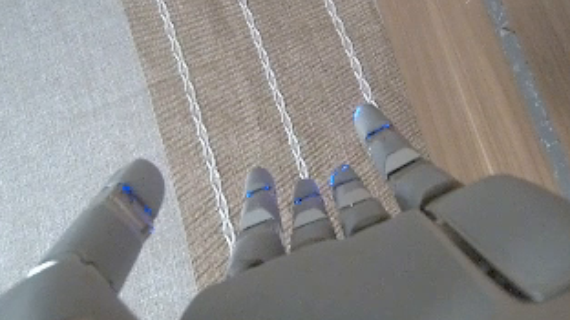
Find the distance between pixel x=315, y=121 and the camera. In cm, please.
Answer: 51.4 centimetres.
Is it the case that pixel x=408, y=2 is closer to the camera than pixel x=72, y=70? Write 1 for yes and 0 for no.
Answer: 1
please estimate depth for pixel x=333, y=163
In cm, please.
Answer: Its depth is about 50.1 centimetres.
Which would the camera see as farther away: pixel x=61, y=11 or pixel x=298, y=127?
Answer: The more distant is pixel x=61, y=11.
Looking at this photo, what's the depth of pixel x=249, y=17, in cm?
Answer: It's roughly 55.3 centimetres from the lens.
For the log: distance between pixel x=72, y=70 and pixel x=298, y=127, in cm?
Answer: About 33.1 centimetres, straight-line.
